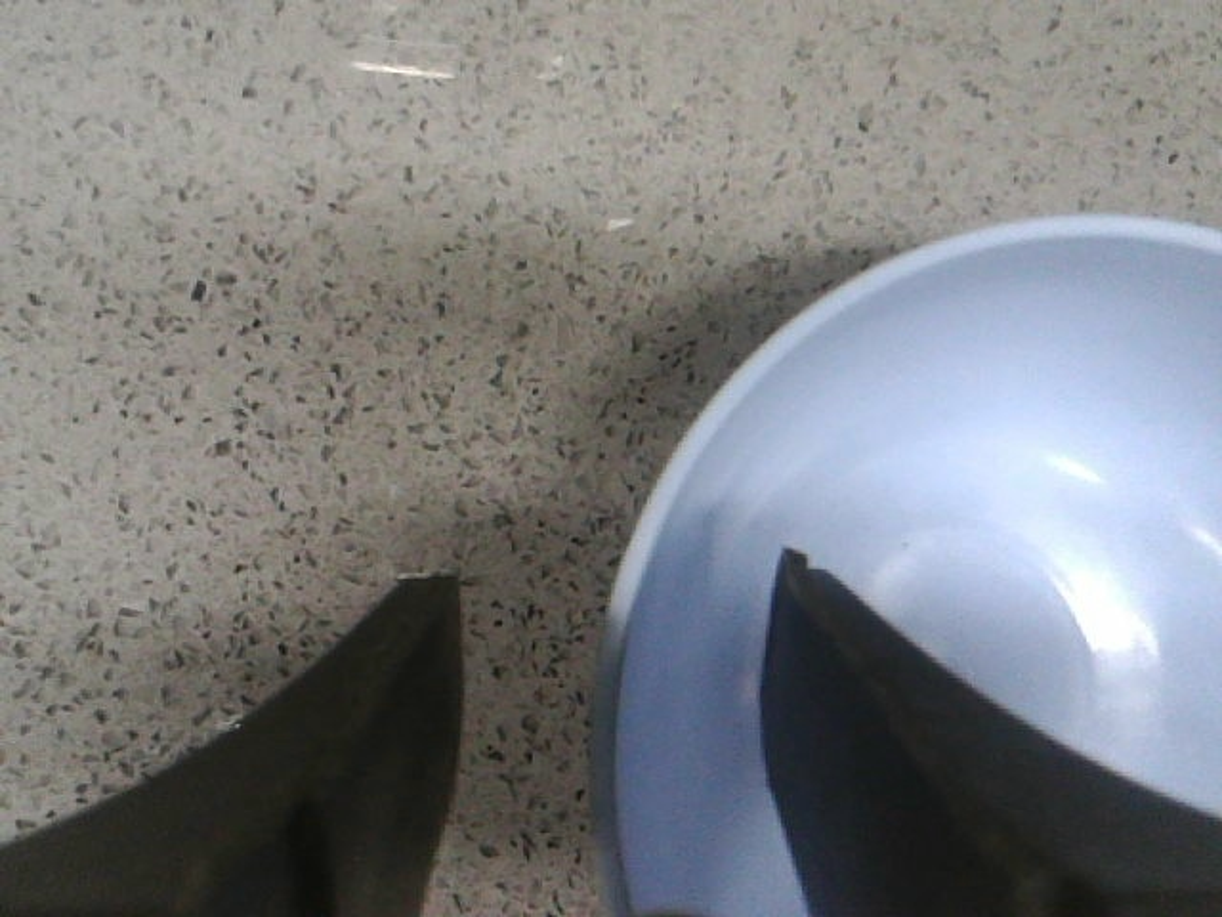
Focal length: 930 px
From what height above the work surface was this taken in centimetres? It's 16.8 centimetres up.
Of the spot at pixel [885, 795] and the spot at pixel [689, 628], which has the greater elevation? It's the spot at pixel [885, 795].
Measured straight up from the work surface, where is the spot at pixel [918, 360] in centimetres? Its height is 3.1 centimetres.
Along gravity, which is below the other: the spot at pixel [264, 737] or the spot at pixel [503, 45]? The spot at pixel [503, 45] is lower.
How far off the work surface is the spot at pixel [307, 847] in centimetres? It's 9.1 centimetres up.
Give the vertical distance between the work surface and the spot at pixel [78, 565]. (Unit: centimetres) Its height is 0.0 centimetres.
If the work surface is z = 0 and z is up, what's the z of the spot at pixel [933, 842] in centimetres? It's 9.2 centimetres up.
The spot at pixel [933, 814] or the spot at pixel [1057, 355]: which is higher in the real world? It's the spot at pixel [933, 814].
